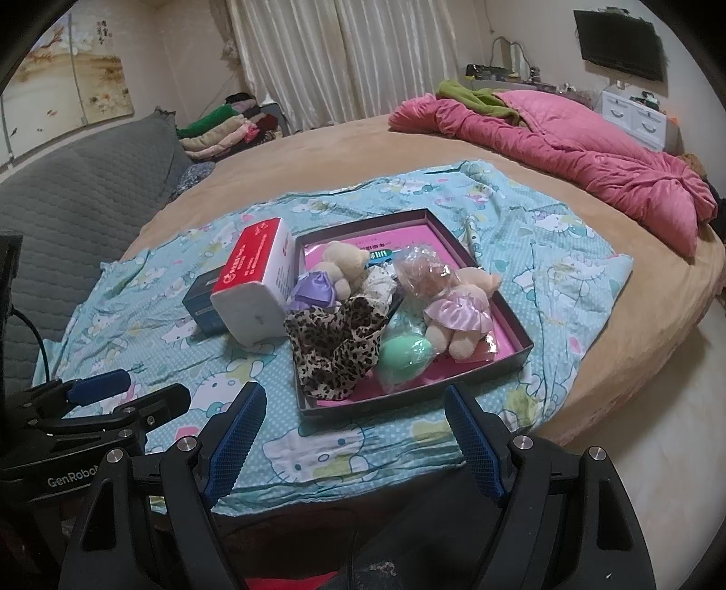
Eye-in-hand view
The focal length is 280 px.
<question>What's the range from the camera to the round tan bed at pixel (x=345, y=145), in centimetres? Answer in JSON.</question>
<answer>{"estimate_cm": 100.4}</answer>
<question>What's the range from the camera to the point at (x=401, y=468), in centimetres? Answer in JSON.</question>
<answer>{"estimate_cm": 21.4}</answer>
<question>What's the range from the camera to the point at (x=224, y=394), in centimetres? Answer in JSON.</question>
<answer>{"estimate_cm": 29.4}</answer>
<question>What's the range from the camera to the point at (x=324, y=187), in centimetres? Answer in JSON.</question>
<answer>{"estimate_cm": 68.0}</answer>
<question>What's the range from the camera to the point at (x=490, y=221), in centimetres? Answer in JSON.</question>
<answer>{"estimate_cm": 42.7}</answer>
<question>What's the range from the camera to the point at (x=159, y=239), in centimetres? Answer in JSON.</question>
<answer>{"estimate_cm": 71.6}</answer>
